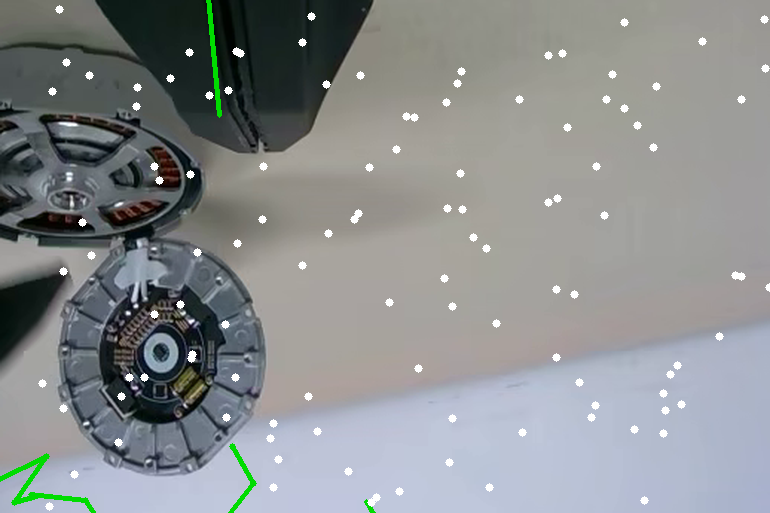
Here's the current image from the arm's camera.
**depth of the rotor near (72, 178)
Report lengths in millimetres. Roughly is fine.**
210mm.

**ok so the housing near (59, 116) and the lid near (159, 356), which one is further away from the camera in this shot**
The lid.

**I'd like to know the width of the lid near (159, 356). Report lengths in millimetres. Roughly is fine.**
88mm.

